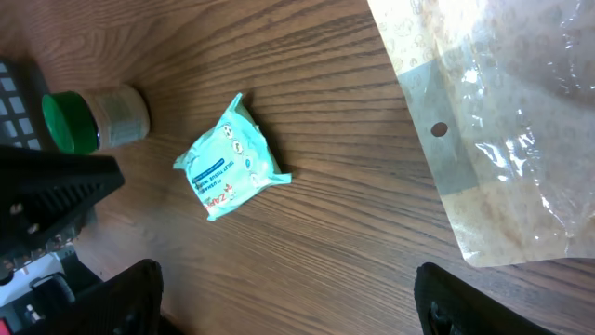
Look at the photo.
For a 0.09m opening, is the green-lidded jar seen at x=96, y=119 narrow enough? Yes.
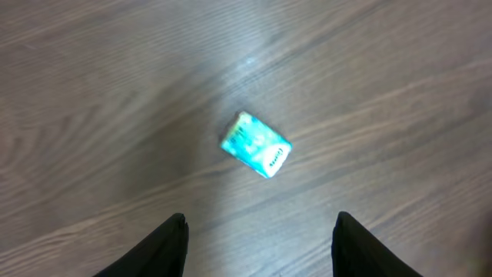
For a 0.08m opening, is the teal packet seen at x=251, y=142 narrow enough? Yes.
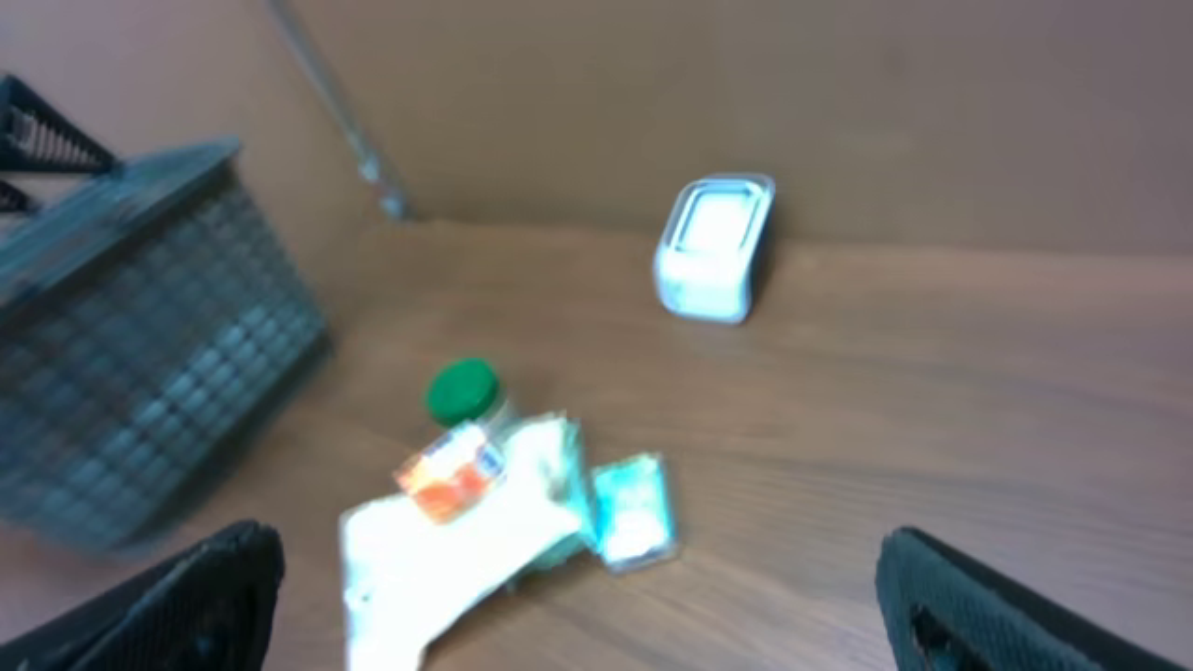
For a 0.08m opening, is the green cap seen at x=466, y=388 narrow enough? Yes.
